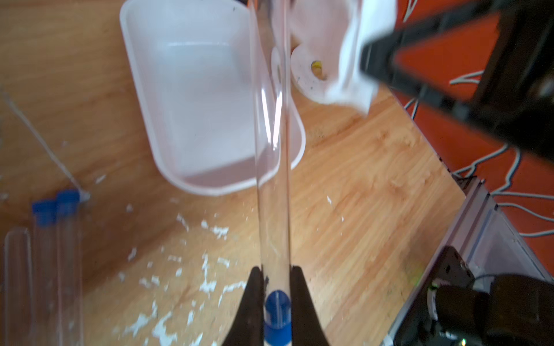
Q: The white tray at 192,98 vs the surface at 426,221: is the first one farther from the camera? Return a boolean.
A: false
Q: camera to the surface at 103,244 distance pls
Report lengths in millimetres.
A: 196 millimetres
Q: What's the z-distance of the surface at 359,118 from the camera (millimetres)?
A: 381 millimetres
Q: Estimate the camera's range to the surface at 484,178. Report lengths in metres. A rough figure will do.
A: 0.45 metres
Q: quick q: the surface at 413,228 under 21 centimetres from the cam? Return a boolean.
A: false
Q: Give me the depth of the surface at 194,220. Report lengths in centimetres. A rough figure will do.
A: 23 centimetres
